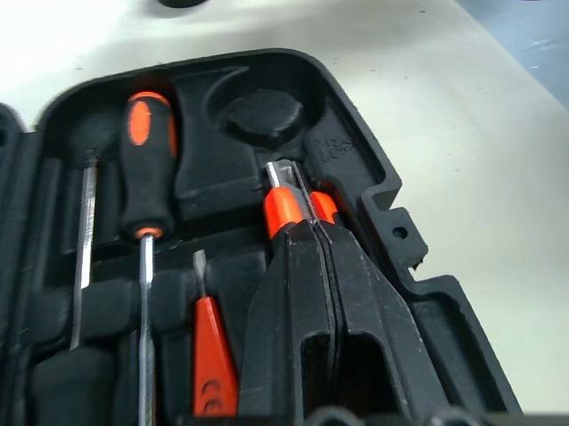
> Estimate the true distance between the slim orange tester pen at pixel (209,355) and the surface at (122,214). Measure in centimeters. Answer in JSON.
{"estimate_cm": 6.8}
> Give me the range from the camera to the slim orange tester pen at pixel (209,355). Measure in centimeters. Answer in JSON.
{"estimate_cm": 10.3}
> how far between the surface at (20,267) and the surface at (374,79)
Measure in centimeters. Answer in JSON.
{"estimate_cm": 19.2}
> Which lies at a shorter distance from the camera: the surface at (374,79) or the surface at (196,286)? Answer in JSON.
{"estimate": "surface at (196,286)"}
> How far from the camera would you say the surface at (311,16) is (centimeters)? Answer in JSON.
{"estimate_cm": 24.8}
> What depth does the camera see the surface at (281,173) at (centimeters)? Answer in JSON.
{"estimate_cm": 14.0}
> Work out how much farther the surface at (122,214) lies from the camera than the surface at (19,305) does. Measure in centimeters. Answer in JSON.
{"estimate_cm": 2.7}
